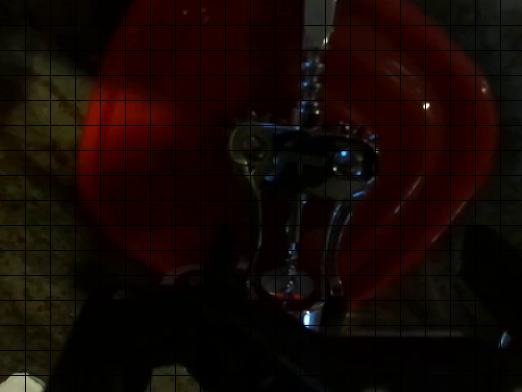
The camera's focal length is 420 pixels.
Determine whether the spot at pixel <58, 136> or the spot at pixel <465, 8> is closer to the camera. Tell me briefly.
The spot at pixel <465, 8> is the nearer one.

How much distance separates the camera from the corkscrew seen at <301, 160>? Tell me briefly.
0.16 m or so.

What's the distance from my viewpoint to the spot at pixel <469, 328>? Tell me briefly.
Roughly 0.23 m.

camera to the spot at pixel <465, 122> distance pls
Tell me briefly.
Its depth is about 0.16 m.

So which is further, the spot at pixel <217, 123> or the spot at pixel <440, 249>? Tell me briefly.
That's the spot at pixel <440, 249>.

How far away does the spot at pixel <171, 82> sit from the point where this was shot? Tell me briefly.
Roughly 0.17 m from the viewpoint.

